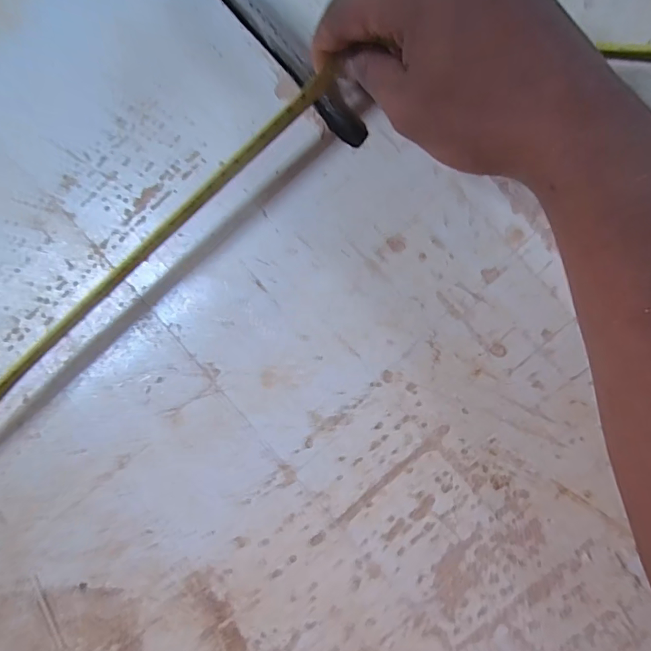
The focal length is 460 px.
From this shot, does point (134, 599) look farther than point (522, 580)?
Yes

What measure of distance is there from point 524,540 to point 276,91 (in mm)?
292

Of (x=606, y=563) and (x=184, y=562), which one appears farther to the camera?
(x=184, y=562)

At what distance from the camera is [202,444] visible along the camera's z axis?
0.285 metres

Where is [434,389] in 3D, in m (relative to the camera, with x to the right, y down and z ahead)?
(0.062, 0.036, 0.259)

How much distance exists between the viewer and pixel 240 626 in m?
0.284

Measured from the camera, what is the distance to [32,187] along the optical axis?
293 mm

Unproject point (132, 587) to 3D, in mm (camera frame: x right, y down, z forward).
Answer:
(-117, 159, 293)

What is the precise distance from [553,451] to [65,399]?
0.955 ft

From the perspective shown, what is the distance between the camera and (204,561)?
0.286 m

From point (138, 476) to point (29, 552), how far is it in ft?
0.287

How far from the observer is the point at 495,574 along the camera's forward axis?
25.7 centimetres

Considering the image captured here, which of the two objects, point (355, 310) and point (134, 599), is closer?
point (355, 310)

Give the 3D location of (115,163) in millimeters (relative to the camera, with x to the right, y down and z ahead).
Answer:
(-129, -101, 286)

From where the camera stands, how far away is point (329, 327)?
0.888 feet

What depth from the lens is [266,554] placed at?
0.279 meters

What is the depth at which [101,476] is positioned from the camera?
296 millimetres

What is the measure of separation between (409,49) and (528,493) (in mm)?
229

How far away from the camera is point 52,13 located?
284 millimetres

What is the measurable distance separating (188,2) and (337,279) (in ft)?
0.619

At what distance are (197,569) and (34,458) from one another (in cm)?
12.4
